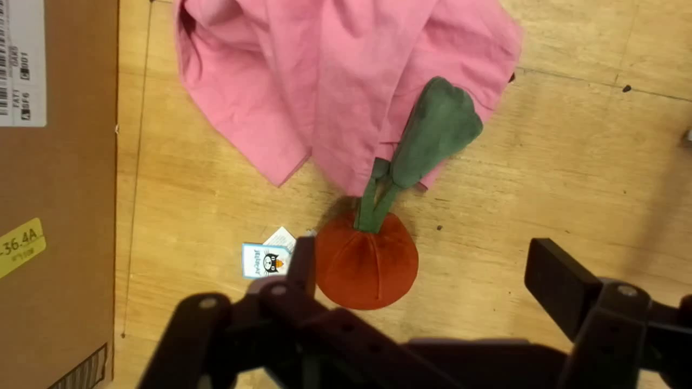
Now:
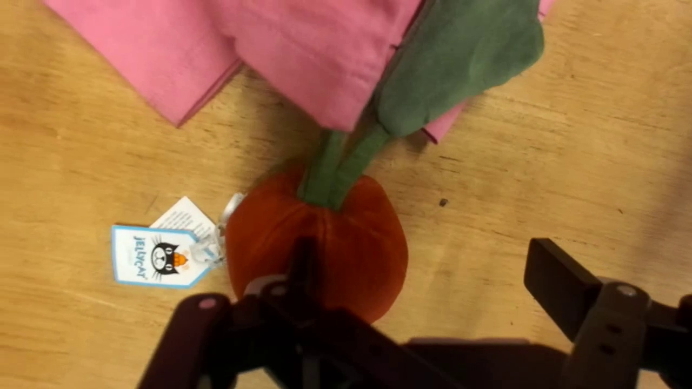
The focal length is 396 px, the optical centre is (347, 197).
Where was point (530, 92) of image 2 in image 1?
[492, 156]
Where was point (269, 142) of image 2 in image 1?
[329, 193]
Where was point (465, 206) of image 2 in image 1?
[454, 230]
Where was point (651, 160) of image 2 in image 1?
[586, 197]
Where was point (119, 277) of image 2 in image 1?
[245, 274]
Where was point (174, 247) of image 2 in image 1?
[276, 256]
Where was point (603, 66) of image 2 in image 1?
[542, 137]
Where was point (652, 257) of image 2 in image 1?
[597, 265]
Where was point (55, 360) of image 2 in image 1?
hidden
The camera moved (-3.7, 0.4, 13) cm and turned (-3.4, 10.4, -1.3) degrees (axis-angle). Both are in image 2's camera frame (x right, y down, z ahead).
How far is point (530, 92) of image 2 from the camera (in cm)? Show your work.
In image 1: (492, 156)
Lens distortion: small
Corrected for the turn = (492, 156) rotated by (3.4, -10.4, 1.3) degrees = (417, 137)
Disparity in x = 417 - 530 = -113 px
Pixels from centre = 417 - 347 = 70 px
Depth = (focal length * move right - pixels from centre * move ahead) / disparity = (396 * (-3.7) - 70 * 13) / (-113) = (-1465.2 - 910) / (-113) = -2375.2 / (-113) = 21.0 cm
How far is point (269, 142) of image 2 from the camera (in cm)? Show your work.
In image 1: (329, 193)
Lens distortion: small
Corrected for the turn = (329, 193) rotated by (3.4, -10.4, 1.3) degrees = (256, 168)
Disparity in y = 168 - 142 = 26 px
Pixels from centre = 168 - 197 = -29 px
Depth = (focal length * move down - pixels from centre * move ahead) / disparity = (396 * 0.4 - (-29) * 13) / 26 = (158.4 - (-377)) / 26 = 535.4 / 26 = 20.6 cm
